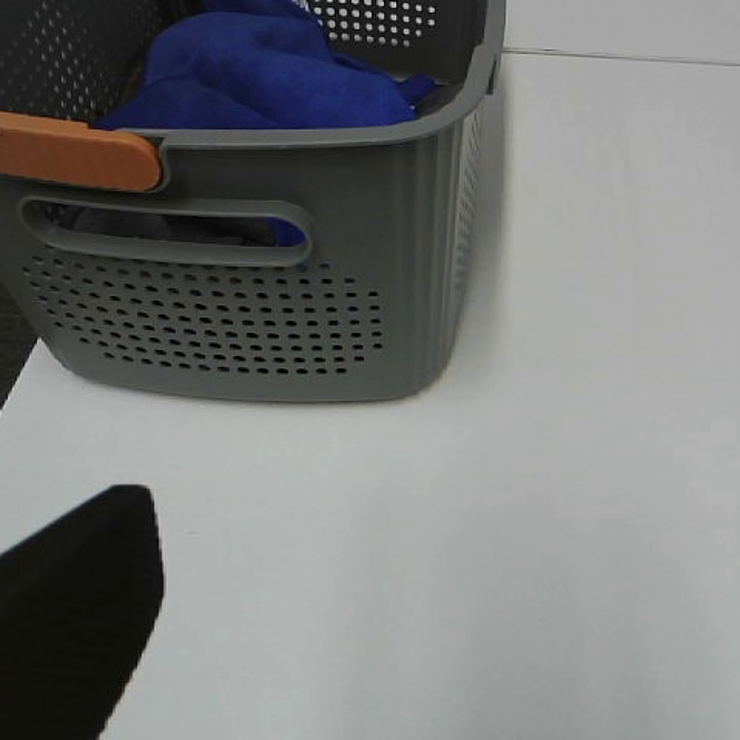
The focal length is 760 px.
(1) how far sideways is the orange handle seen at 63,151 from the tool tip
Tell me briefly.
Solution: About 14 centimeters to the left.
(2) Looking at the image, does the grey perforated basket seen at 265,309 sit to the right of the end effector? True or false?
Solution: False
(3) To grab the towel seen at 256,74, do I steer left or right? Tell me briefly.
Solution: My answer: left.
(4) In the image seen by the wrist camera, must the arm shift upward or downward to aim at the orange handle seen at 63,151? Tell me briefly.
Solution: The gripper should go up.
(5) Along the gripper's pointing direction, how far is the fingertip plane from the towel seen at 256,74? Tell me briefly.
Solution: It's 40 centimeters.
